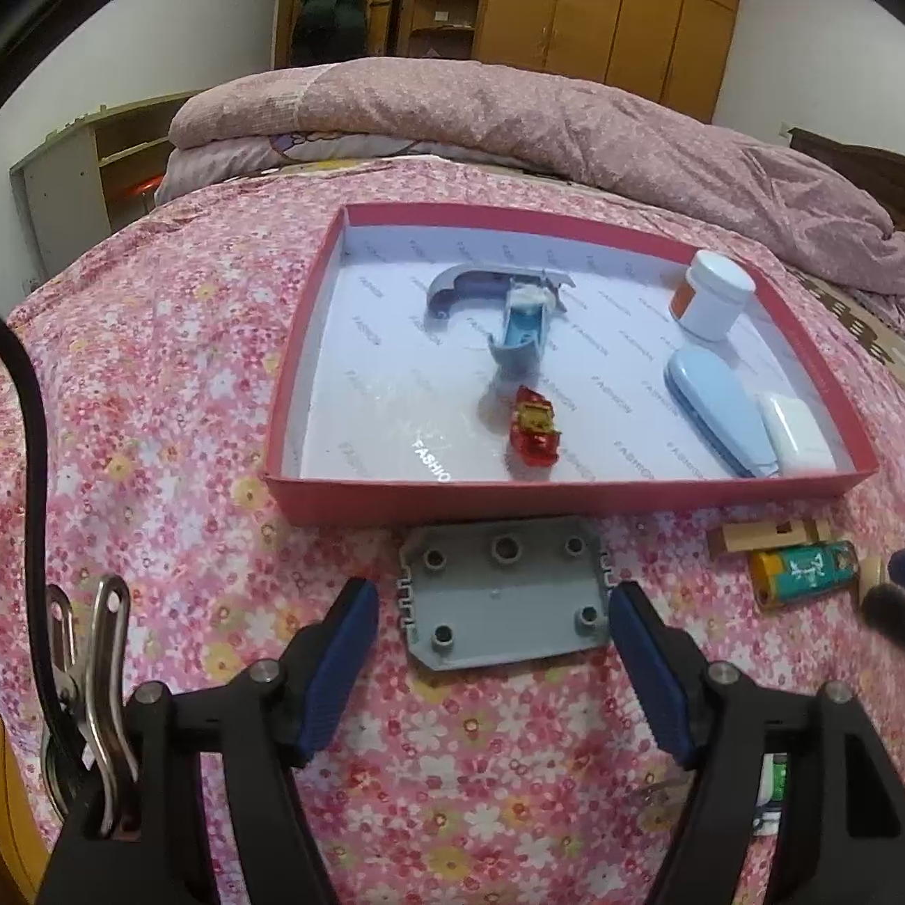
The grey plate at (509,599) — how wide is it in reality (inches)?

The grey plate at (509,599) is approximately 1.8 in in width.

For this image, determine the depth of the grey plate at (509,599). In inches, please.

Measured from the camera, the grey plate at (509,599) is 5.0 in away.

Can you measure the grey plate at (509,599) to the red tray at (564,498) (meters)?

distance from the grey plate at (509,599) to the red tray at (564,498) is roughly 0.035 m

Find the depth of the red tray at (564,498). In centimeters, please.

The camera is separated from the red tray at (564,498) by 12.7 cm.

